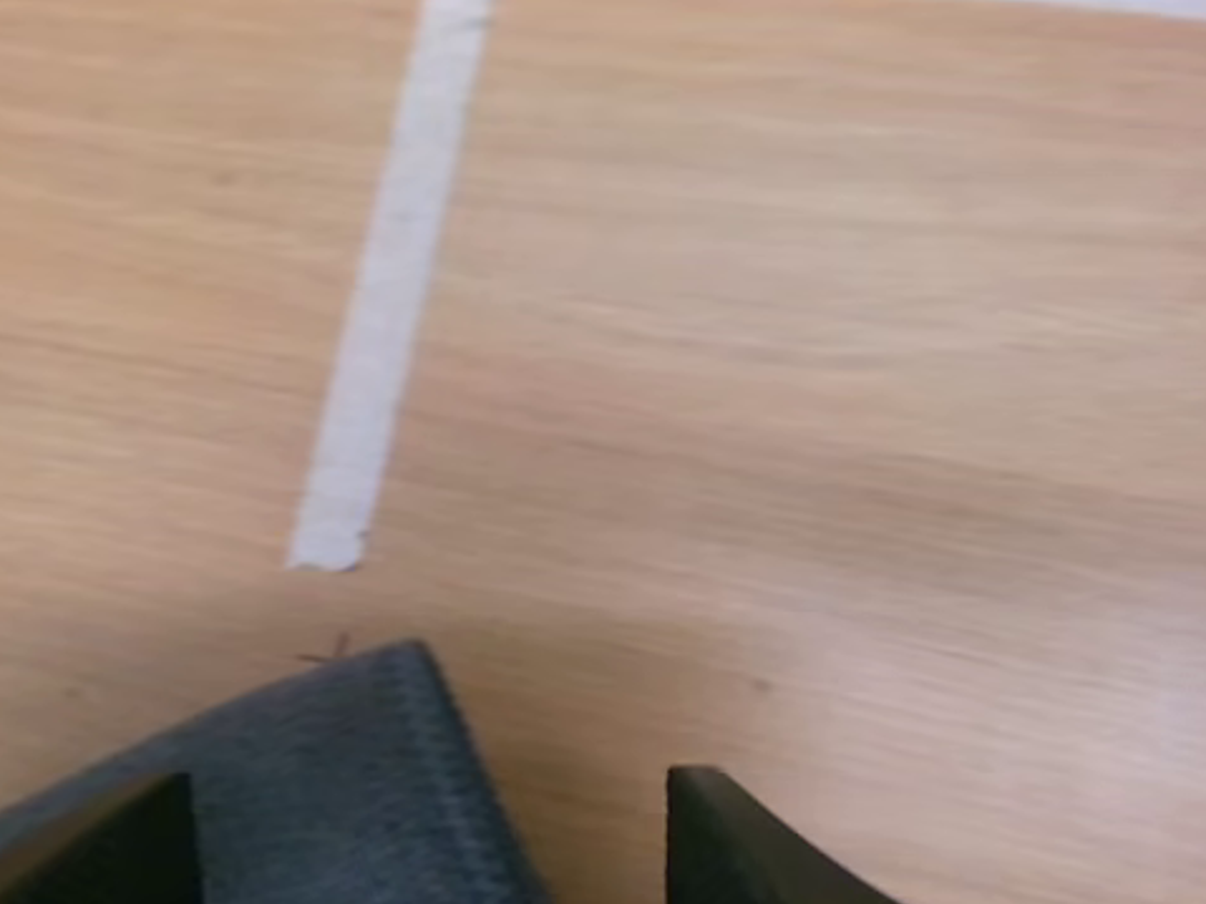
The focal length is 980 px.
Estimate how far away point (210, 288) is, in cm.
16.6
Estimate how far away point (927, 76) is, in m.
0.159
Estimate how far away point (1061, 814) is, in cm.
14.2
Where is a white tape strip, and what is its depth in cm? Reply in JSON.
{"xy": [456, 6], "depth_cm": 16.8}
